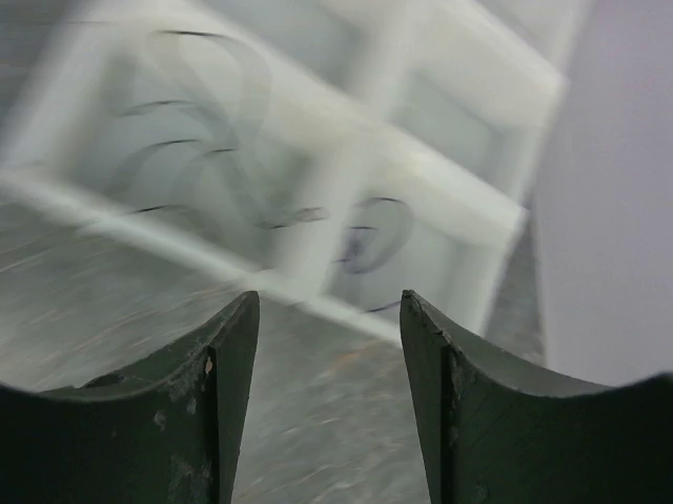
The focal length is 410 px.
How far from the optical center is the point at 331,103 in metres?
0.25

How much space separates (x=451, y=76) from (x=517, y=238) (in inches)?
6.92

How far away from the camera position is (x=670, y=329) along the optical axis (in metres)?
0.36

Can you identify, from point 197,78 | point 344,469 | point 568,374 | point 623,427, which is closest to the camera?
point 623,427

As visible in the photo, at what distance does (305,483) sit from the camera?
325mm

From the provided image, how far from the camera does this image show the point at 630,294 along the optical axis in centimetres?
39.2

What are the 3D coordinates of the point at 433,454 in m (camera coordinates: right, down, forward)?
(0.025, 0.052, 0.105)

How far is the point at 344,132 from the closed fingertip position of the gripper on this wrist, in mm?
146

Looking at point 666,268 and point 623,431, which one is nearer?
point 623,431

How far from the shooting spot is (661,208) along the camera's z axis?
0.36m

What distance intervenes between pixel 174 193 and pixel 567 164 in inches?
15.68

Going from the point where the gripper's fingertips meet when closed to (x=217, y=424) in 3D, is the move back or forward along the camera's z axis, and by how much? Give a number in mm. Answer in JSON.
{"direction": "back", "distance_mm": 53}

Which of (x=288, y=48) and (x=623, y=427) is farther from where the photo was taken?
(x=288, y=48)

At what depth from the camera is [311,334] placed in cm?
32.9

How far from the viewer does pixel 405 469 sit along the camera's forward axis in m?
0.36

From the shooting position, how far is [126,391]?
6.8 centimetres

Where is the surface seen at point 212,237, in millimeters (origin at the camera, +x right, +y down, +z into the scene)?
(-88, -11, 296)

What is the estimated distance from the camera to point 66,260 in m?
0.26

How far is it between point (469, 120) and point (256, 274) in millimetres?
273

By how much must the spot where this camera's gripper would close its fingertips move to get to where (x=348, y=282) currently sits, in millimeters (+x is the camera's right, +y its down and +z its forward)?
(14, 7, 190)

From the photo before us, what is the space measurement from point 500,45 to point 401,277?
0.20m

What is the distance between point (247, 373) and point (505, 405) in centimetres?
8.7

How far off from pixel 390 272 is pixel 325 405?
0.403ft

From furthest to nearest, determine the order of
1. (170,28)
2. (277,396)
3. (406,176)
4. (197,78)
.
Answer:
1. (277,396)
2. (406,176)
3. (197,78)
4. (170,28)

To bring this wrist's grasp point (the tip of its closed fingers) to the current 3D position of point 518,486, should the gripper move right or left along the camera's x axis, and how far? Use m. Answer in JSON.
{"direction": "right", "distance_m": 0.031}

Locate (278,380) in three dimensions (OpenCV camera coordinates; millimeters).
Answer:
(-44, 99, 317)

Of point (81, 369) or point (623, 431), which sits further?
point (81, 369)
